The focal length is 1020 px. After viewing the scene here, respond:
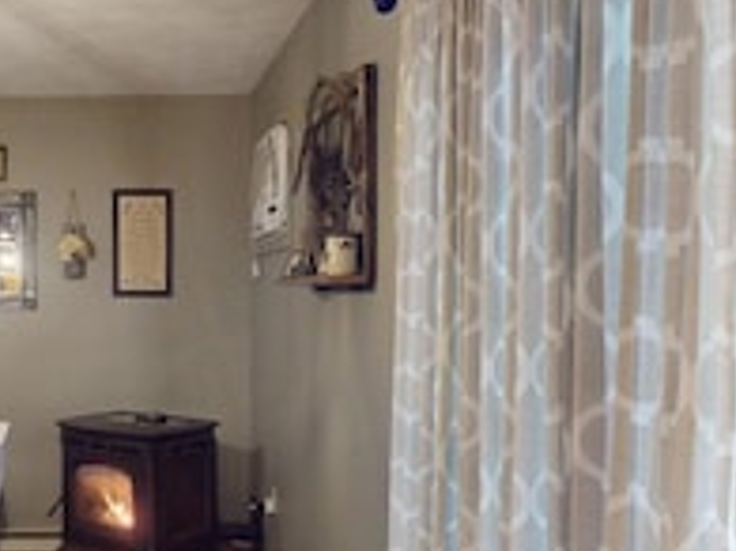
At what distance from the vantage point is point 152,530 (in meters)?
4.14

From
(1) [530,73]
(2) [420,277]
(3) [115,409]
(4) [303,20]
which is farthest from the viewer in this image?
(3) [115,409]

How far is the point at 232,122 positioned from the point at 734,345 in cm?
434

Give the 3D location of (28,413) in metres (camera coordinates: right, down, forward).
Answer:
(-1.79, 0.71, 5.11)

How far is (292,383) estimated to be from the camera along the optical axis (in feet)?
14.1

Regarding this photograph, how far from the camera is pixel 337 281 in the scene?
10.4ft

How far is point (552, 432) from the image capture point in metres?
1.71

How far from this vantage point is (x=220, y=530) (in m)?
4.70

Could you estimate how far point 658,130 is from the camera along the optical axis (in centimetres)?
149

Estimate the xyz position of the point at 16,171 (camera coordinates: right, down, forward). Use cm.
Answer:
(-184, -56, 519)

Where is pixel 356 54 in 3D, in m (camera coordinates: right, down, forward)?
(-0.07, -0.67, 3.35)

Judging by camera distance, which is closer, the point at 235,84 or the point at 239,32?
the point at 239,32

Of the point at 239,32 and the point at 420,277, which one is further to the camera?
the point at 239,32

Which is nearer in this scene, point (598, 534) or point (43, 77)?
point (598, 534)

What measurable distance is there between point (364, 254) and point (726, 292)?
1.72 m

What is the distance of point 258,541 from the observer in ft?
16.3

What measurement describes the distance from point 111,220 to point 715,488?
14.2 ft

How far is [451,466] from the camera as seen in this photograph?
208cm

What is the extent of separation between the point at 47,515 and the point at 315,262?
2583 mm

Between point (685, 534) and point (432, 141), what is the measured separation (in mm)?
1086

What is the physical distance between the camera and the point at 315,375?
12.7 feet

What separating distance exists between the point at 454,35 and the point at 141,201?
136 inches

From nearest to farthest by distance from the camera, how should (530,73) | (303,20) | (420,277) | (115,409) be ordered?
(530,73) → (420,277) → (303,20) → (115,409)
